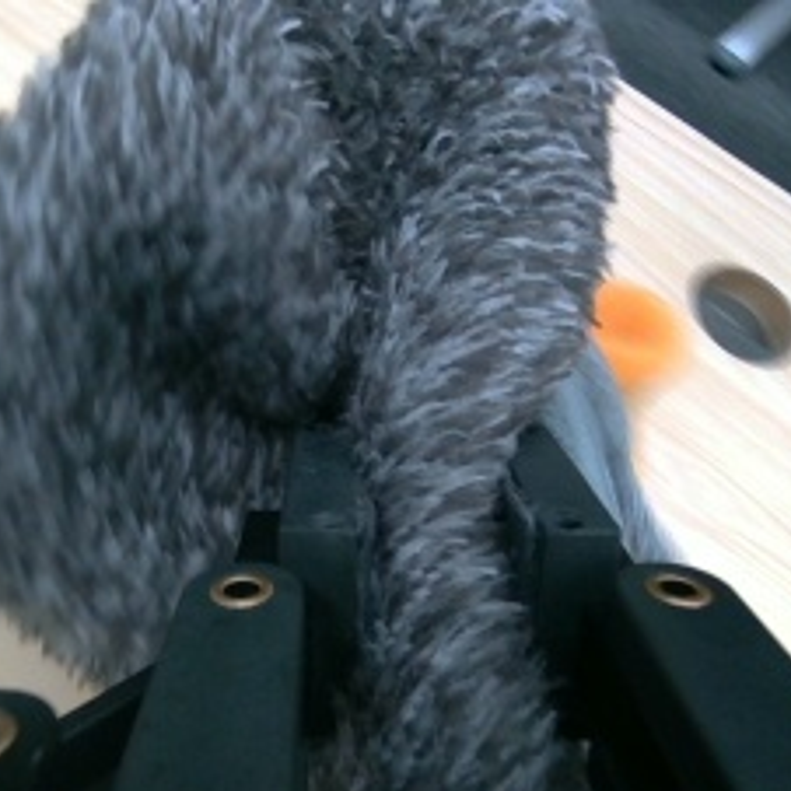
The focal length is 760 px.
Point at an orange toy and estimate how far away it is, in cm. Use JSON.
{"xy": [642, 327], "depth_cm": 30.4}
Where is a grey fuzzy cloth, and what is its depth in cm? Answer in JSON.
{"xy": [260, 236], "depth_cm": 9.0}
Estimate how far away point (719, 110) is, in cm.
139.2
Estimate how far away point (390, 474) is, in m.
0.089
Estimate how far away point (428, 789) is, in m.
0.074
